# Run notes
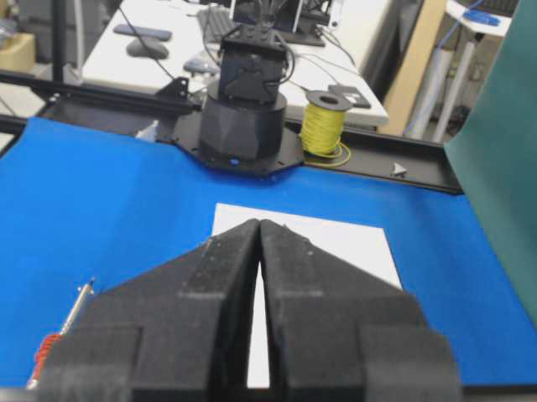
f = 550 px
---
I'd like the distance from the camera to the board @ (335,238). About 67.3 cm.
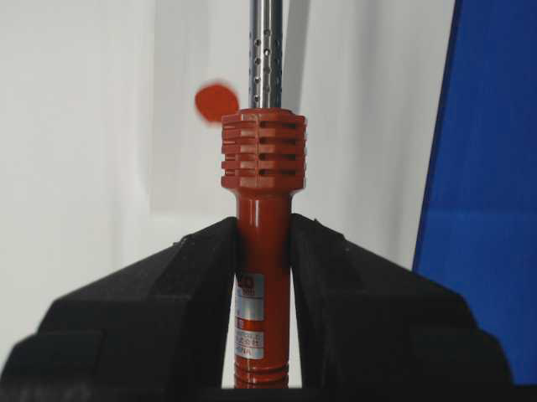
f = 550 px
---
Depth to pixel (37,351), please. About 7.2 cm.
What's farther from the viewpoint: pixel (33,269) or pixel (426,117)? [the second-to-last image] Pixel (426,117).
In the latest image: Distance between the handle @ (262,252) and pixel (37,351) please About 8.8 cm.
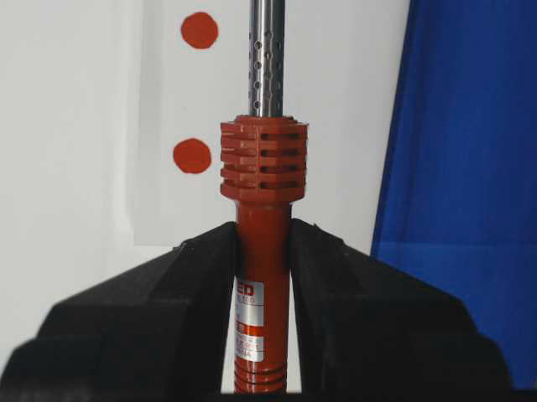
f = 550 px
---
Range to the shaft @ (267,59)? About 14.6 cm.
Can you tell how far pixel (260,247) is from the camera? About 15.4 cm.
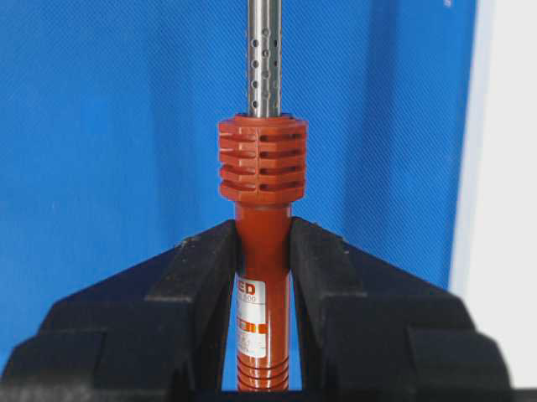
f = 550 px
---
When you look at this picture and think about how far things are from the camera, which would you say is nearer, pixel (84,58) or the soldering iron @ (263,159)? The soldering iron @ (263,159).
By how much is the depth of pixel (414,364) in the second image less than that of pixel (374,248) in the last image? 17.5 cm.
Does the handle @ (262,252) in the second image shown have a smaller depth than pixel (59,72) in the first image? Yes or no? Yes.
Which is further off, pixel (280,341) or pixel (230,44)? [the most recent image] Pixel (230,44).
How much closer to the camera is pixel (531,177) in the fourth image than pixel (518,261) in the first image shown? 37.9 cm.
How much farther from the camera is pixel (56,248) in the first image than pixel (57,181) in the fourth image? 34.6 cm.
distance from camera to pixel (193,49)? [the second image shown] About 24.5 cm.
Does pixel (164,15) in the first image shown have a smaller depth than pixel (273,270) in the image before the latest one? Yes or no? No.
